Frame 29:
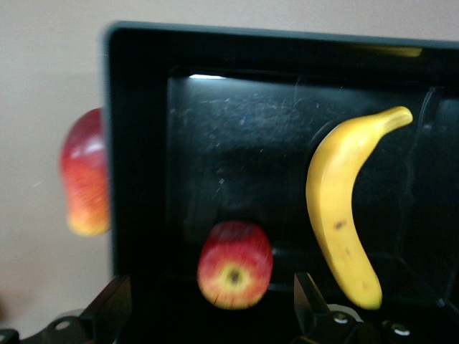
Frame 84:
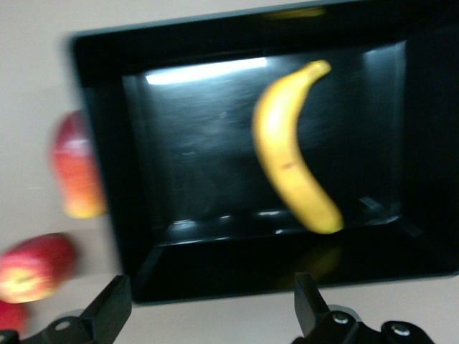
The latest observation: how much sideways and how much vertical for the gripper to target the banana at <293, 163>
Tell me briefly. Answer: 74 millimeters to the right and 63 millimeters up, roughly.
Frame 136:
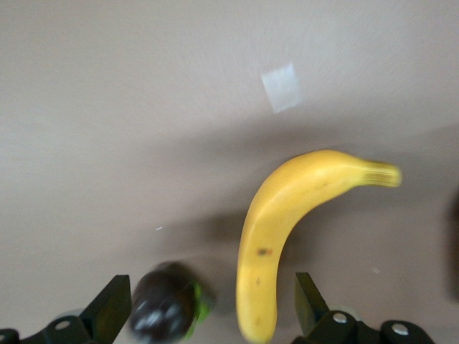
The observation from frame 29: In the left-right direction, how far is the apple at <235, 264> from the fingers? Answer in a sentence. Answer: My estimate is 13 millimeters to the right.
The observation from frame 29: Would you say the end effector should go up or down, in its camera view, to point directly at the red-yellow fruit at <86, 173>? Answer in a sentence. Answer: Go up.
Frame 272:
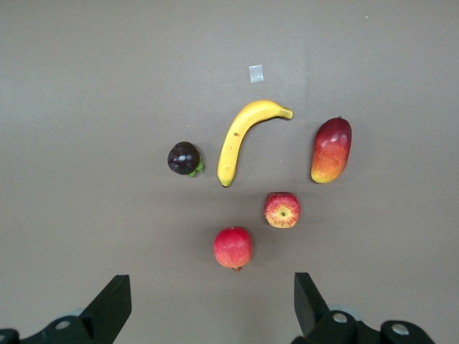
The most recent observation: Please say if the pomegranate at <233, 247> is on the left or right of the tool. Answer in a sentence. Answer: I'm going with right.
